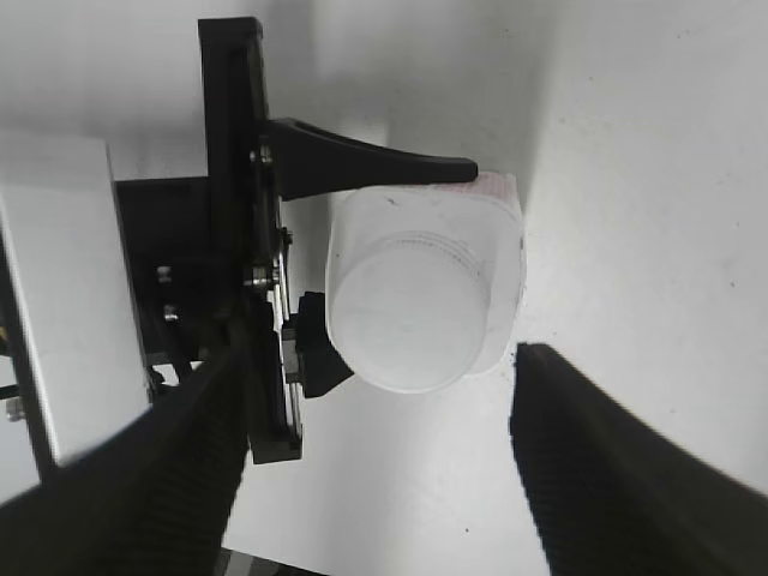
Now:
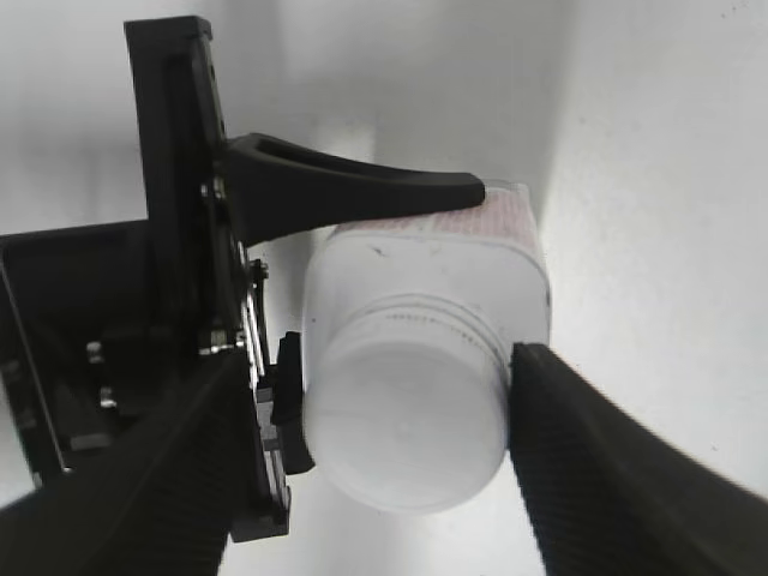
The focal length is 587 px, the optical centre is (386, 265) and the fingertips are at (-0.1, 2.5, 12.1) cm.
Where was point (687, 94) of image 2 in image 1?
[651, 101]
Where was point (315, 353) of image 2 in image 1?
[338, 278]
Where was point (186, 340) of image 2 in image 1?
[234, 272]
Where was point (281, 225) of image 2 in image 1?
[314, 185]
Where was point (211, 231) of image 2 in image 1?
[257, 189]
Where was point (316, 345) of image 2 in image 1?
[339, 272]
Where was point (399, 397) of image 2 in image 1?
[404, 296]
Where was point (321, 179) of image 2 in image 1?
[348, 148]
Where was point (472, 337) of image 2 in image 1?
[460, 259]
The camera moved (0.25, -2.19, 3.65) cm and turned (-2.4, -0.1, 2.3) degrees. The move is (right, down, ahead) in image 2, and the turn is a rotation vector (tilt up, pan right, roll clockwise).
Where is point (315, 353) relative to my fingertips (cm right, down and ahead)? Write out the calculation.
In image 1: (338, 278)
Lens distortion: small
Corrected for the turn = (338, 278) rotated by (2.4, 0.1, -2.3) degrees = (339, 255)
Disparity in y = 255 - 353 = -98 px
Pixels from centre = 255 - 265 = -10 px
Depth = (focal length · move down - pixels from centre · move ahead) / disparity = (587 · (-2.19) - (-10) · 3.65) / (-98) = (-1285.53 - (-36.5)) / (-98) = -1249.03 / (-98) = 12.7 cm
Right of the camera = (x - centre x) · depth / focal length = (315 - 386) · 12.7 / 587 = -1.5 cm
Down from the camera = (y - centre y) · depth / focal length = (353 - 265) · 12.7 / 587 = 1.9 cm
From the fingertips = (right, down, depth) - fingertips = (-1.5, 1.9, 12.7) - (-0.1, 2.5, 12.1) = (-1.4, -0.6, 0.6) cm
Would the fingertips close on that exact spot? maybe
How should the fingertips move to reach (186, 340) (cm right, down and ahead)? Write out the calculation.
In image 1: (234, 272)
Lens distortion: small
Corrected for the turn = (234, 272) rotated by (2.4, 0.1, -2.3) degrees = (235, 253)
Disparity in y = 253 - 340 = -87 px
Pixels from centre = 253 - 265 = -12 px
Depth = (focal length · move down - pixels from centre · move ahead) / disparity = (587 · (-2.19) - (-12) · 3.65) / (-87) = (-1285.53 - (-43.8)) / (-87) = -1241.73 / (-87) = 14.3 cm
Right of the camera = (x - centre x) · depth / focal length = (186 - 386) · 14.3 / 587 = -4.9 cm
Down from the camera = (y - centre y) · depth / focal length = (340 - 265) · 14.3 / 587 = 1.8 cm
From the fingertips = (right, down, depth) - fingertips = (-4.9, 1.8, 14.3) - (-0.1, 2.5, 12.1) = (-4.8, -0.7, 2.2) cm
Would the fingertips close on that exact spot? no
